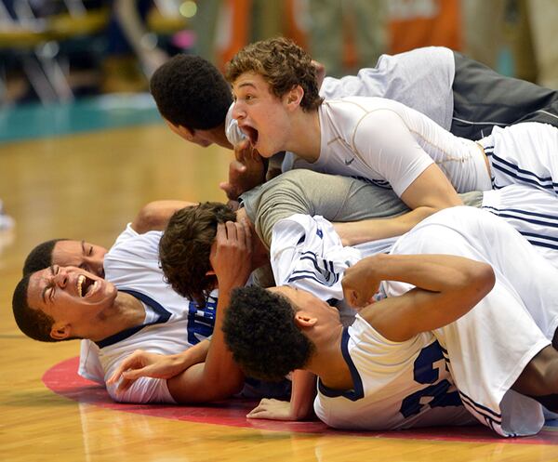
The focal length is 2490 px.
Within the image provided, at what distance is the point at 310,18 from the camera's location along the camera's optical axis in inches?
1041

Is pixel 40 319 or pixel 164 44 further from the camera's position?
pixel 164 44

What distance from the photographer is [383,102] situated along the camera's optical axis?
30.2 feet

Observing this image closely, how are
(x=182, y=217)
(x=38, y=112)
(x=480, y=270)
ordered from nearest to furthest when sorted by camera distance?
(x=480, y=270) < (x=182, y=217) < (x=38, y=112)

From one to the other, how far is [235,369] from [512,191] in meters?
1.21

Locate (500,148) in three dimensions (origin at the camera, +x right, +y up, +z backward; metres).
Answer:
(0.86, 0.32, -9.62)

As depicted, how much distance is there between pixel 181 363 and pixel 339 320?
1.36m

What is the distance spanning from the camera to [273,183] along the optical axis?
9.02 m

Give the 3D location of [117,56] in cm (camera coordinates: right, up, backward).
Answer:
(-227, 246, -3503)

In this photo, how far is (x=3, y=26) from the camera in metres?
31.9

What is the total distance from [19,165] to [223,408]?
1524cm

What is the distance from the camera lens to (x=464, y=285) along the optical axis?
7199 millimetres

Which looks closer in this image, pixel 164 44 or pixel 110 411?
pixel 110 411

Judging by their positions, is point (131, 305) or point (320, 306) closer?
point (320, 306)

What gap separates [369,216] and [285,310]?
1.79 metres

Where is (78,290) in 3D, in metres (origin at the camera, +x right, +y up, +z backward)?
(-0.75, -0.22, -9.35)

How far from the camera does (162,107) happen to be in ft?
34.8

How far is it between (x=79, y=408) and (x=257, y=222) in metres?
1.01

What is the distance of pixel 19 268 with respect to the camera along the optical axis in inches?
574

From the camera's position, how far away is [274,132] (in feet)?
29.7

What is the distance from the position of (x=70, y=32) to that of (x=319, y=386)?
2503 centimetres

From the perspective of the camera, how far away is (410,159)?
8.83 metres

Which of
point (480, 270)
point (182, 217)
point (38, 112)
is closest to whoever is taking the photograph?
point (480, 270)
